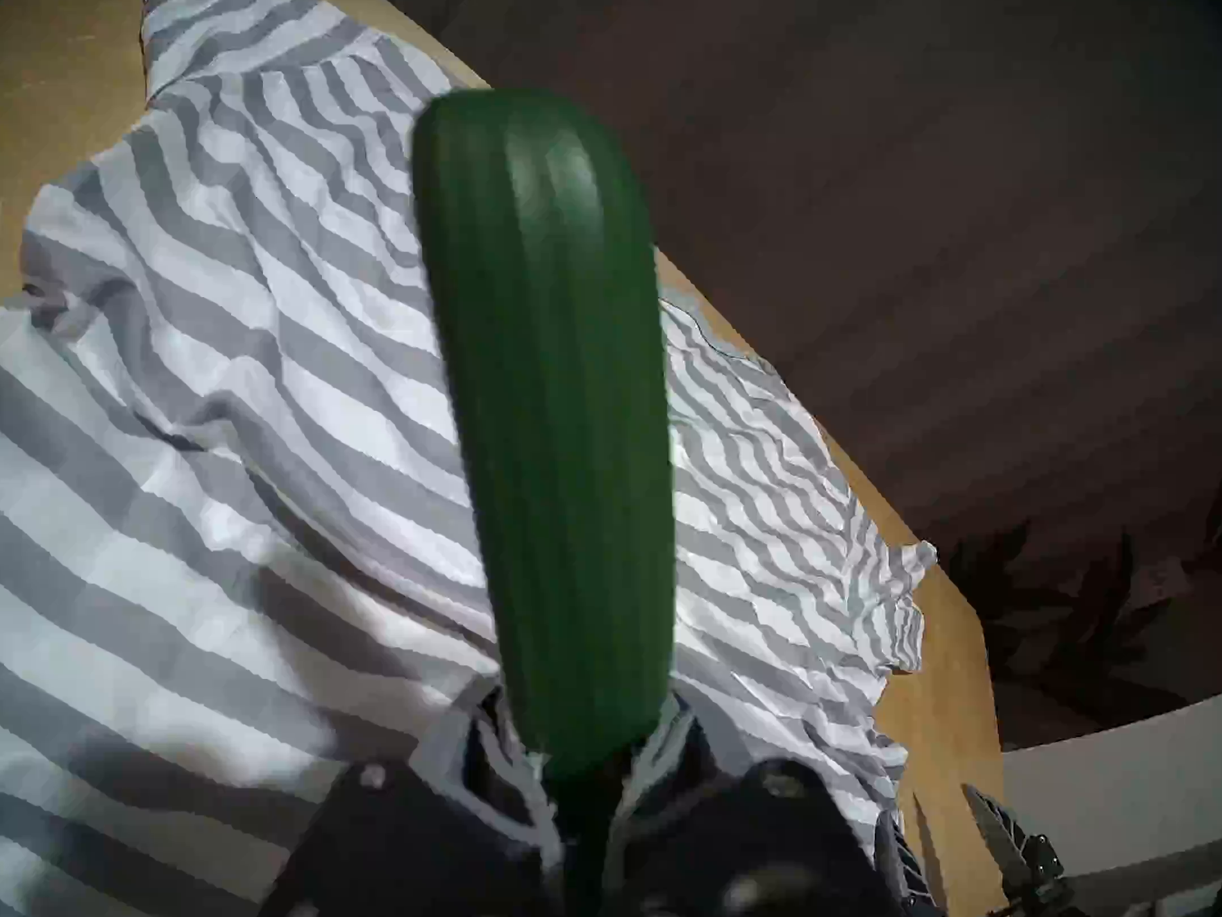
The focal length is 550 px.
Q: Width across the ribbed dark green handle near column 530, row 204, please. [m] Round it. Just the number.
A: 0.03
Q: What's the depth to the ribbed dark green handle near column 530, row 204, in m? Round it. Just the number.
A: 0.06
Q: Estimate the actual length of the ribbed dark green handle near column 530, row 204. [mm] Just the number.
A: 94
